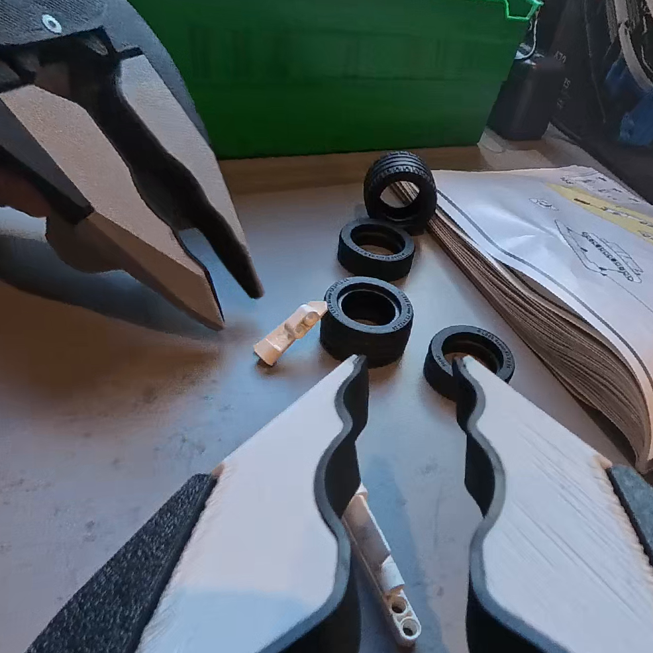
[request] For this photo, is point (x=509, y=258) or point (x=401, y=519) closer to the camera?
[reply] point (x=401, y=519)
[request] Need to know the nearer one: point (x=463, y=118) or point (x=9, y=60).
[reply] point (x=9, y=60)
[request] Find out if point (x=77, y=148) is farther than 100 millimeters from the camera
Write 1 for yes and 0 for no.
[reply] 1
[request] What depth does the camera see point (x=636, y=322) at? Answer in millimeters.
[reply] 238
